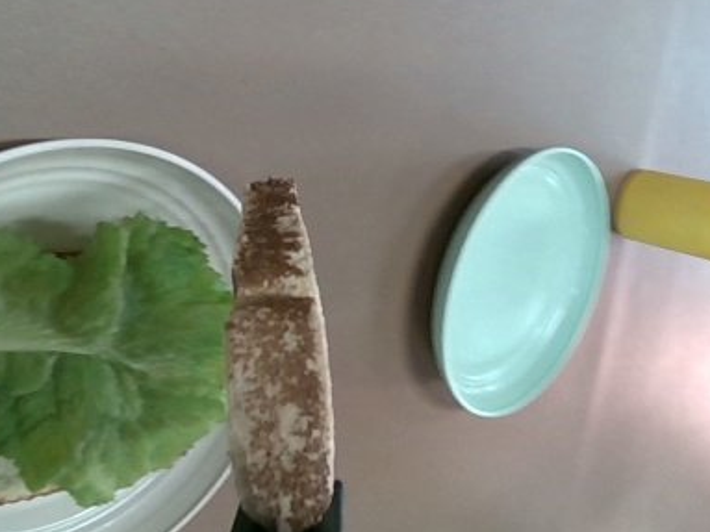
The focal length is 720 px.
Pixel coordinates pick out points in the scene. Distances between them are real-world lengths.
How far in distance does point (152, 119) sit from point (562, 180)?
1.078ft

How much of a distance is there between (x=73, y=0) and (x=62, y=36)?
0.014 meters

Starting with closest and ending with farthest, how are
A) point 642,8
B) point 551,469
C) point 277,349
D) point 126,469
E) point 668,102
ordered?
point 277,349 < point 126,469 < point 642,8 < point 668,102 < point 551,469

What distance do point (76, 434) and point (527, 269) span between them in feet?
1.214

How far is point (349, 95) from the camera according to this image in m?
0.379

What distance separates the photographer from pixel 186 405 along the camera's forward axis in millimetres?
313

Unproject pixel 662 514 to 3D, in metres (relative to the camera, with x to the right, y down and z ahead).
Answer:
(0.436, 0.352, 1.028)

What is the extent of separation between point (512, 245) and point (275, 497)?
42.3 cm

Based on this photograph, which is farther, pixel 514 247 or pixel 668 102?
pixel 668 102

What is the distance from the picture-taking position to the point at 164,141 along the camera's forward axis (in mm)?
311

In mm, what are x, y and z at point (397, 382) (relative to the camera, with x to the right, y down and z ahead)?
(28, 78, 482)

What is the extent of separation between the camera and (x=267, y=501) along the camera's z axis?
0.130 metres

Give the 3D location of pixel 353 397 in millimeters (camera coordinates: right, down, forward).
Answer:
(-1, 83, 454)

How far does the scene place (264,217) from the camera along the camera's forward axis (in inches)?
6.50

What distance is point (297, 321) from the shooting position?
132mm

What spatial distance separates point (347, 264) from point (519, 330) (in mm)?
212

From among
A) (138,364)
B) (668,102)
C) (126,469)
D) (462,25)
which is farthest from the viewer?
(668,102)

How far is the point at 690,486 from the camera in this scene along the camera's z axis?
43.07 inches

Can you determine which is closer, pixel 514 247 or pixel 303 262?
pixel 303 262

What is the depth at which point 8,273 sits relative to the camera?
24.0 cm

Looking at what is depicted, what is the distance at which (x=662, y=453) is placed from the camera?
0.939 m

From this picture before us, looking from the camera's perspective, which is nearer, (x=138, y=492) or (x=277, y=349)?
(x=277, y=349)

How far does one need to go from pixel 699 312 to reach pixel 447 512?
1.598 feet
